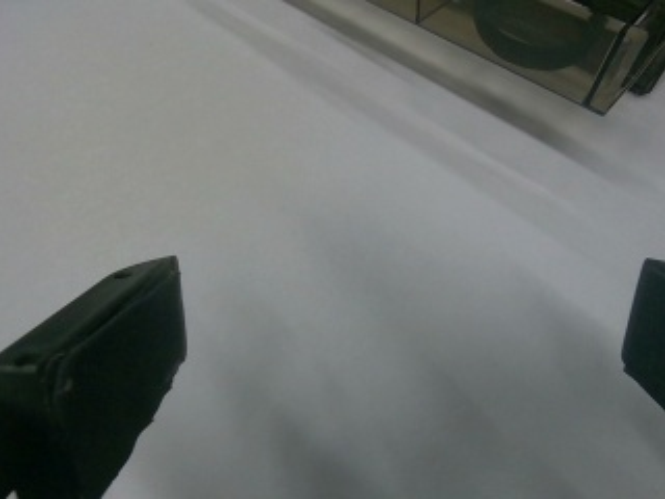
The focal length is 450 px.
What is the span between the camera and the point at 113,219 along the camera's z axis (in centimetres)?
16.8

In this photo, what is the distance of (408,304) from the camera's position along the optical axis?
5.69 inches

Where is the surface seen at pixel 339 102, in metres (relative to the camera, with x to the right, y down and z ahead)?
(0.003, -0.064, 0.199)

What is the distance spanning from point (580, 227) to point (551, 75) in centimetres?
5.4

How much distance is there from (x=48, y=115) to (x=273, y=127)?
3.88 inches

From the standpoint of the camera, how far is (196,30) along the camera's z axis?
233mm

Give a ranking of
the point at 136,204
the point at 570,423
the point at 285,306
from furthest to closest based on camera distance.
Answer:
the point at 136,204 > the point at 285,306 > the point at 570,423

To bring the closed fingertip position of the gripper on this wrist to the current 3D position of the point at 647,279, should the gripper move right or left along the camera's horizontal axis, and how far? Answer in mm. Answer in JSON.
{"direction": "right", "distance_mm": 43}

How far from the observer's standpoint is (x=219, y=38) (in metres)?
0.228

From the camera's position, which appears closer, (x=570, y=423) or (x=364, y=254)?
(x=570, y=423)

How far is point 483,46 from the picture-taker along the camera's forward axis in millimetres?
162

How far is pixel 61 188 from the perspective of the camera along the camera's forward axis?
0.177 m

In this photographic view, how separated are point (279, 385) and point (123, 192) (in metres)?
0.098

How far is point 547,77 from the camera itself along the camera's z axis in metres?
0.152

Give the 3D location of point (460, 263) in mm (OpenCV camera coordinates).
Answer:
(44, 5, 152)

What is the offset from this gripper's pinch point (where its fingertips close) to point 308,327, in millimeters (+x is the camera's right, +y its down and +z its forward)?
(-22, 18, 30)

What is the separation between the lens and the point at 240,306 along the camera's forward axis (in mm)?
147

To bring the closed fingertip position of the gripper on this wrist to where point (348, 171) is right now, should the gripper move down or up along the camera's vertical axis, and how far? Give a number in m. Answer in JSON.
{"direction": "up", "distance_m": 0.037}

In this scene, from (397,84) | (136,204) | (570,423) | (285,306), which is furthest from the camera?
(397,84)

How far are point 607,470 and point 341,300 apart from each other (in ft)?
0.287

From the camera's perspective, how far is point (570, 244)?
0.154 metres

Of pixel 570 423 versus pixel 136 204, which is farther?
pixel 136 204

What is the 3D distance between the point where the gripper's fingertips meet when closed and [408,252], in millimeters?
45

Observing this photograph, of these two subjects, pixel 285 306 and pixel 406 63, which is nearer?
pixel 285 306

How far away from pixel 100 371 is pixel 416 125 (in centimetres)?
15.7

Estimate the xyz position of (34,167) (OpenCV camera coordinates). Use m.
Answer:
(-0.118, -0.032, 0.184)
